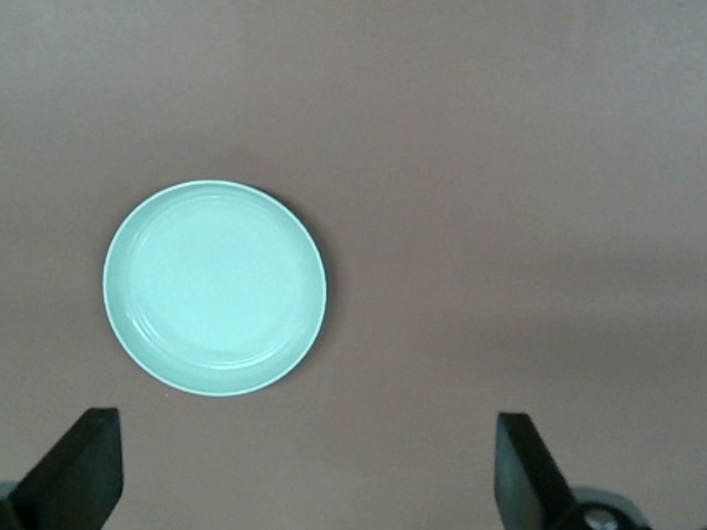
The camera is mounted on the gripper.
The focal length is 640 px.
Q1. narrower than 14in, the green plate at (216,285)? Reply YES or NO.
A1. YES

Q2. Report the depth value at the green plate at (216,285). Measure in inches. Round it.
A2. Roughly 23in.

